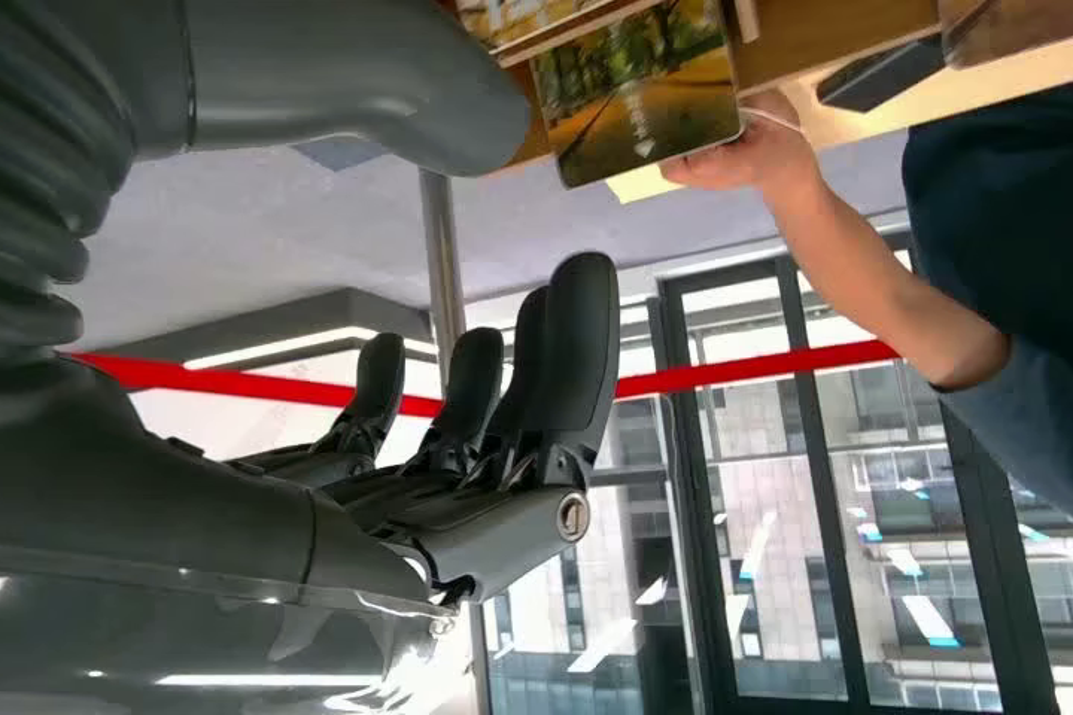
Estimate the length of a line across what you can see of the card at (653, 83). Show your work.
True size ≈ 5.2 cm
Endpoints: (545, 117), (729, 60)
Size in the image = √((729 - 545)² + (117 - 60)²) = 193 px
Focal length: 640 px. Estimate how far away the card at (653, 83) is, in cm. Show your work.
Depth = focal length × true size / size in the image = 640 × 5.2 / 193 = 17.2 cm
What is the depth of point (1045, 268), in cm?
58.8
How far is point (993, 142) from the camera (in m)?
0.622
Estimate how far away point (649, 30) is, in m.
0.173
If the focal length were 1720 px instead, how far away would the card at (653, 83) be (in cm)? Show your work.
Depth = focal length × true size / size in the image = 1720 × 5.2 / 193 = 46.3 cm
